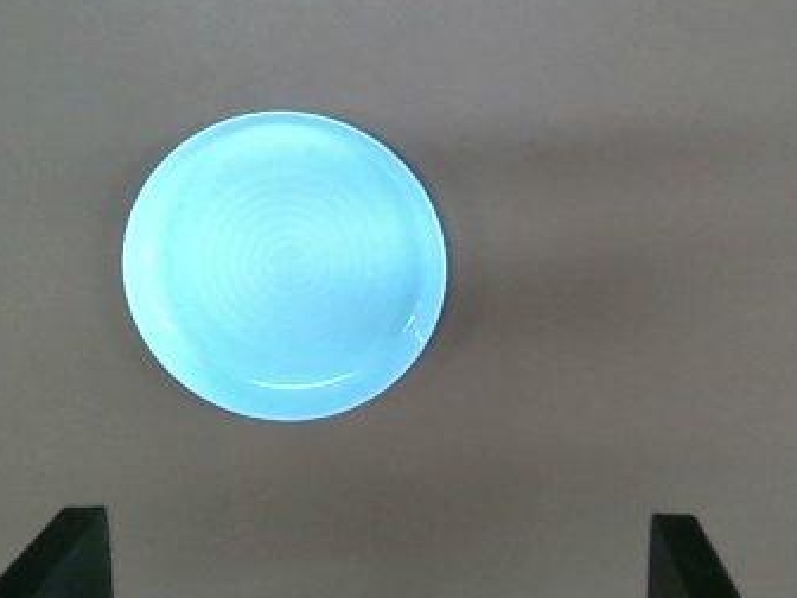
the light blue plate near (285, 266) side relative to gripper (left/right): left
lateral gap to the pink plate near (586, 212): no pink plate in view
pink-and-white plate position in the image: not in view
